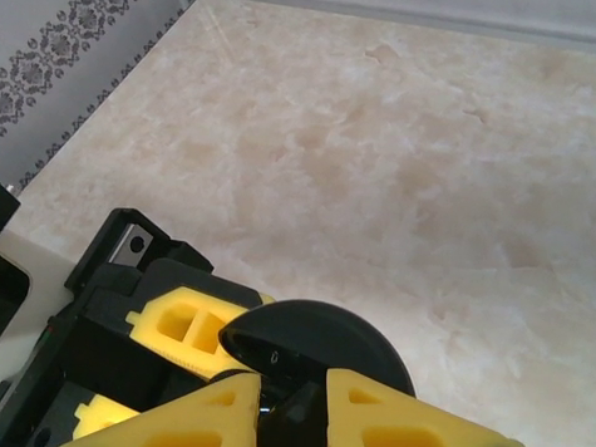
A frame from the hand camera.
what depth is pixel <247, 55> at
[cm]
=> 67.8
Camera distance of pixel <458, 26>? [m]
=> 0.592
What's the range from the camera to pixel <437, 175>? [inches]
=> 19.2
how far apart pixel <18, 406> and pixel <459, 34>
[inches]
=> 23.1
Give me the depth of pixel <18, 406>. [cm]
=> 13.8
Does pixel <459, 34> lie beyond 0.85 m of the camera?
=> No.
